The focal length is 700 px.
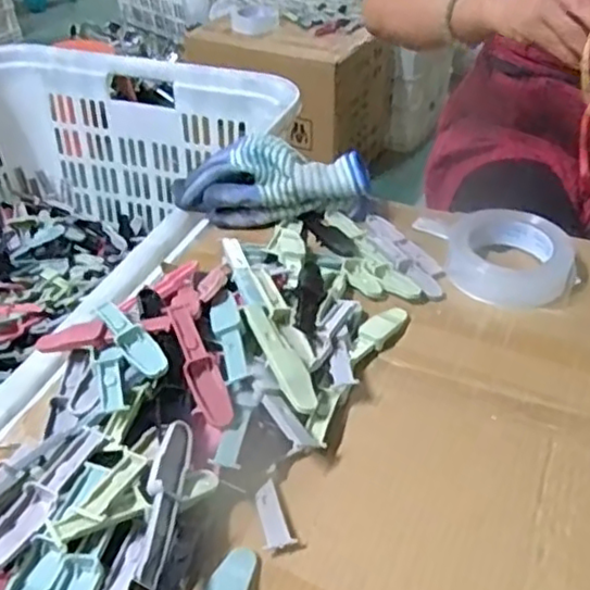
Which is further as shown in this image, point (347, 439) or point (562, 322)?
point (562, 322)

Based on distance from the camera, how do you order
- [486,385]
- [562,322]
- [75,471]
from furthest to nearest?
1. [562,322]
2. [486,385]
3. [75,471]

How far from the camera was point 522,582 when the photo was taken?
0.414 meters

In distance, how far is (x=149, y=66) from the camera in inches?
44.48

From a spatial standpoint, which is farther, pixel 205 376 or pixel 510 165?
pixel 510 165

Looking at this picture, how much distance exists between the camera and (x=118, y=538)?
413mm

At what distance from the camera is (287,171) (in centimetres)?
71.1

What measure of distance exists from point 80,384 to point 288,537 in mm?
193

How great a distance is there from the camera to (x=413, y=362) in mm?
570

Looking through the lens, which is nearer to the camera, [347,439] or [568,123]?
[347,439]

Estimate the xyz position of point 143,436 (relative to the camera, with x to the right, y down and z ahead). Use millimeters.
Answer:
(-101, 95, 472)

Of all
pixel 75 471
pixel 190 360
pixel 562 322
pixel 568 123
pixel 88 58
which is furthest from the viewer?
pixel 88 58

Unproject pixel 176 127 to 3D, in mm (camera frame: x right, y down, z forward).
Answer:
(-199, -281, 1183)

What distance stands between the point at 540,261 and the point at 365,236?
0.166 meters

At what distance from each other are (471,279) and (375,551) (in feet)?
0.973

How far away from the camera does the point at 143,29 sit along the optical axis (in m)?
2.365

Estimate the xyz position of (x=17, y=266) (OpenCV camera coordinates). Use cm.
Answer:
(-46.4, -4.7, 118.2)

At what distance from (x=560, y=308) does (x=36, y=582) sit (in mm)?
469

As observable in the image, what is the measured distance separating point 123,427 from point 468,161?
2.134 ft

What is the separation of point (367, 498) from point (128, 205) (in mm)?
956

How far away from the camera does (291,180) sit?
2.329 feet

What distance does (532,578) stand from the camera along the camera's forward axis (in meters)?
0.416

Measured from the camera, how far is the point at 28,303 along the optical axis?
1.131 m
